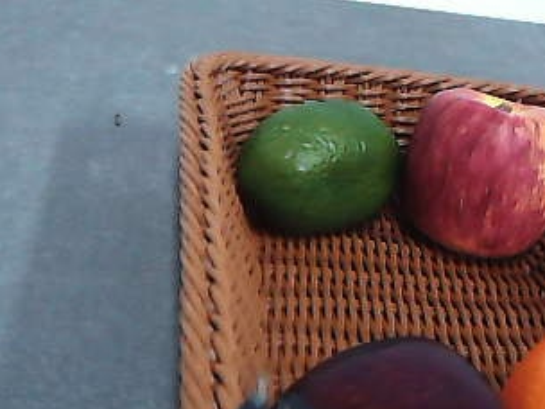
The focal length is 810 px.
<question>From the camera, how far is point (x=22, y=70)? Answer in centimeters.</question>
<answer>50.1cm</answer>
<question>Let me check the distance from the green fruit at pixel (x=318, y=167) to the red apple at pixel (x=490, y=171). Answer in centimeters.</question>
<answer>7.1cm</answer>
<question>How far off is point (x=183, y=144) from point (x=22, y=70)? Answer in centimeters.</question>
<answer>22.7cm</answer>
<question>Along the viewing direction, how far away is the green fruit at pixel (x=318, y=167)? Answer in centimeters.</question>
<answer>33.7cm</answer>
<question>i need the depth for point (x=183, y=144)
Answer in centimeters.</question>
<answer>31.5cm</answer>
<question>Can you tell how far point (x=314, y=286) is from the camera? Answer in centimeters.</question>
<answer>33.7cm</answer>
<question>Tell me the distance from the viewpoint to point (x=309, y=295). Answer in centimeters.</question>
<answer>33.1cm</answer>
